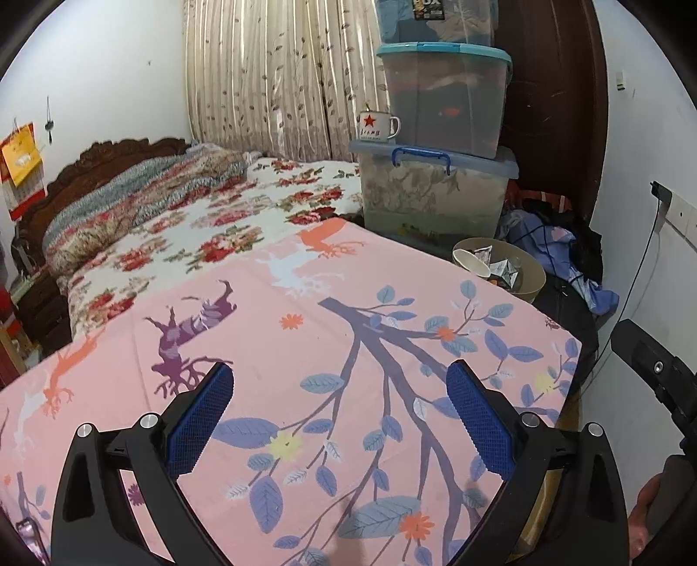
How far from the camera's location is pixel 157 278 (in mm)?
625

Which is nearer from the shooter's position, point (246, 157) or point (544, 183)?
point (544, 183)

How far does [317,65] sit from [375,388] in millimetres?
1603

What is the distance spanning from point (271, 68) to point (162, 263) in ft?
4.690

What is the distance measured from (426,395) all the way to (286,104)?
173.1 centimetres

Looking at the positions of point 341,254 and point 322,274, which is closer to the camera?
point 322,274

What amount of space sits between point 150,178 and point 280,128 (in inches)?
39.81

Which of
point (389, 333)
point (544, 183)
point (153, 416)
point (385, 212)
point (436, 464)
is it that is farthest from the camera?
point (544, 183)

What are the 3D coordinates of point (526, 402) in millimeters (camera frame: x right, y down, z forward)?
(206, 122, 228)

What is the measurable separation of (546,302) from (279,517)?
0.865 meters

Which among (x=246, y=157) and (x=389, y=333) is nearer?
(x=389, y=333)

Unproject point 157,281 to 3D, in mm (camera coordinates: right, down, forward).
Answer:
(-507, -31, 607)

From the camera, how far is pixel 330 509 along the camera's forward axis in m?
0.166

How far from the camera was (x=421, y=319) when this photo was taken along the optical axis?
0.347 meters

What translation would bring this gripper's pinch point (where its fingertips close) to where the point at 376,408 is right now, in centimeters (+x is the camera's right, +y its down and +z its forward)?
(3.4, 8.0, 11.6)

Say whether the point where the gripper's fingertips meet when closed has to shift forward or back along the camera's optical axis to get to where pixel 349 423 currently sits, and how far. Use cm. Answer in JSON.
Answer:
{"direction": "forward", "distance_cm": 10.4}

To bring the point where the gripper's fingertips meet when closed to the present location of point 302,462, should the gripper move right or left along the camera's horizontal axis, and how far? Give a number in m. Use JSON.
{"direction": "left", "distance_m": 0.035}

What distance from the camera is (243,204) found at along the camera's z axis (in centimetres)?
107.1

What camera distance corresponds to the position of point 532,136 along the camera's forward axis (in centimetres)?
95.8

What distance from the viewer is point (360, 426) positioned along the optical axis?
0.232 m

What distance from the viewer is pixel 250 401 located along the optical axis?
0.255 metres

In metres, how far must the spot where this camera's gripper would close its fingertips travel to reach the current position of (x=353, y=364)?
0.170

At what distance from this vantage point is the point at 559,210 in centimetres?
90.8

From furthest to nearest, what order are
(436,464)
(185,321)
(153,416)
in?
(185,321) → (436,464) → (153,416)

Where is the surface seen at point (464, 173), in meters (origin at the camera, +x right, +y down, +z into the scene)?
(0.295, -0.287, 0.551)

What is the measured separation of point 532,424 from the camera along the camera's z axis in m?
0.060

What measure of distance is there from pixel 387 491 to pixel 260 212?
96.9cm
